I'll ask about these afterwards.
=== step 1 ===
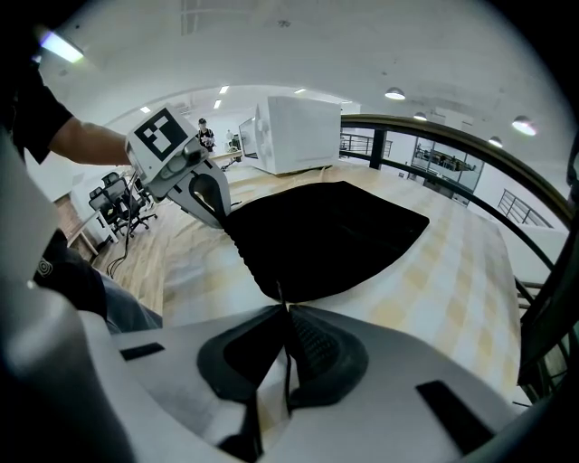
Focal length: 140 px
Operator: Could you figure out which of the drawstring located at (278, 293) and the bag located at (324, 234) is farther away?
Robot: bag
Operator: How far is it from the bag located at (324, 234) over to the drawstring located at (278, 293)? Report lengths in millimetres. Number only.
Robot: 101
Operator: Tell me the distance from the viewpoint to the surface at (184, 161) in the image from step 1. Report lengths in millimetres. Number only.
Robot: 147
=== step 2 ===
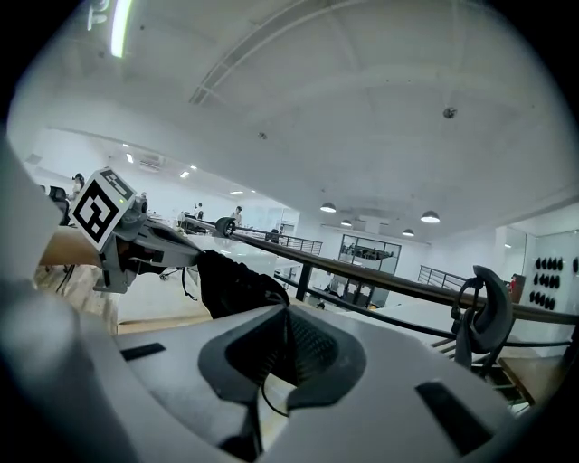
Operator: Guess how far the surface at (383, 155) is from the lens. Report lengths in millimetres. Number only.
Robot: 2547
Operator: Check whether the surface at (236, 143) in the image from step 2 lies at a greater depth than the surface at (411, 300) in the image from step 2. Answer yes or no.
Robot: No.
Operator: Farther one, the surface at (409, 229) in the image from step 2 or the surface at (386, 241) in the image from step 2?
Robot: surface at (386, 241) in the image from step 2
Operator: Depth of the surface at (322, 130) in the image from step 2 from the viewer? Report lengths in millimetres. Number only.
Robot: 2438
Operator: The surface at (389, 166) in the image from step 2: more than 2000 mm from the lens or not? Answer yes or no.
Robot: Yes.
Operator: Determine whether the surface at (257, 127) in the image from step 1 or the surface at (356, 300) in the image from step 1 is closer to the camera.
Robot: surface at (356, 300) in the image from step 1
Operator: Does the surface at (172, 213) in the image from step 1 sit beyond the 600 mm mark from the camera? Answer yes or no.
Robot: No.
